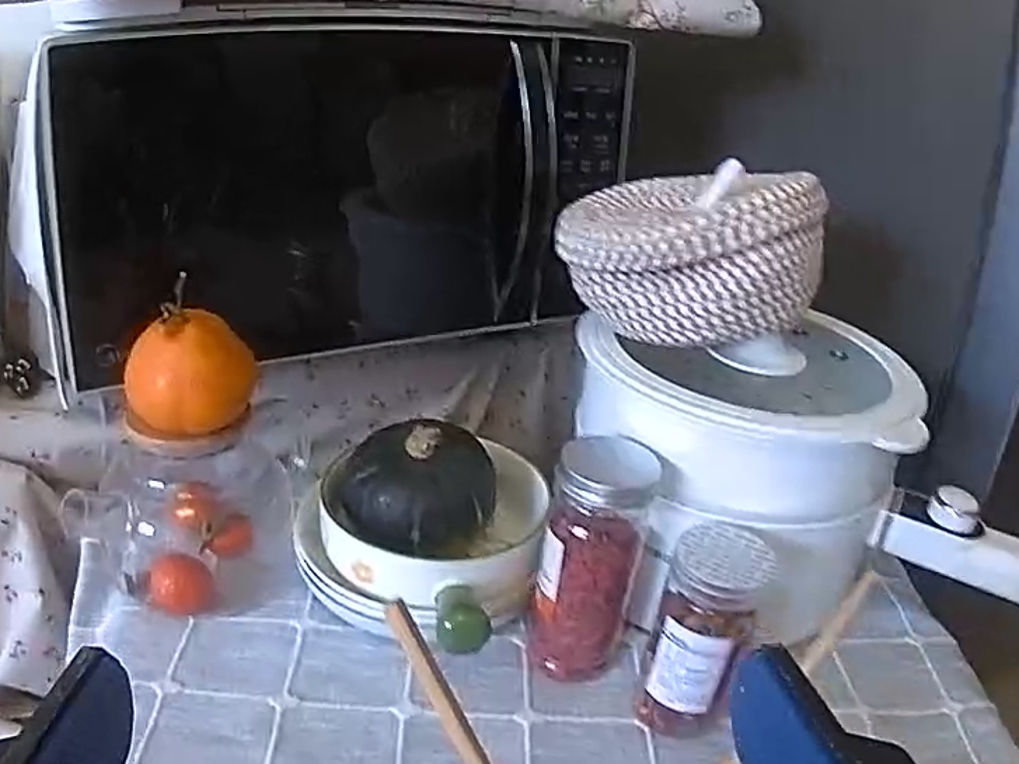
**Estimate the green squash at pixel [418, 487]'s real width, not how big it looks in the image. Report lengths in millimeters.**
110 mm

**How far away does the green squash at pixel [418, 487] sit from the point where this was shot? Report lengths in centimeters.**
53.9 cm

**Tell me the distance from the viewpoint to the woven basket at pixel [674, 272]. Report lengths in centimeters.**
48.9 cm

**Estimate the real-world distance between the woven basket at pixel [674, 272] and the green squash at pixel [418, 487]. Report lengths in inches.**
8.0 in

